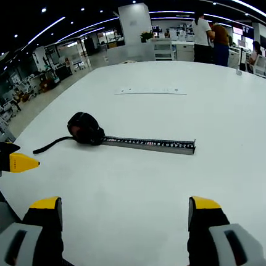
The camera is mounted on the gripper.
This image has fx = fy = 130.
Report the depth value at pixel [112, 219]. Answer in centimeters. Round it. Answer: 19 centimeters, roughly.
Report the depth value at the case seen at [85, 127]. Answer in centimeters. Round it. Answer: 30 centimeters, roughly.
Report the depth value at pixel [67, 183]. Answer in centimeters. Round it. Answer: 26 centimeters, roughly.
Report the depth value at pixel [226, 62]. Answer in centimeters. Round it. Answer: 199 centimeters, roughly.
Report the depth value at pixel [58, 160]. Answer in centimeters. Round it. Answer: 32 centimeters, roughly.
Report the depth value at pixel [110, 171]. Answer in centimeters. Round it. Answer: 27 centimeters, roughly.
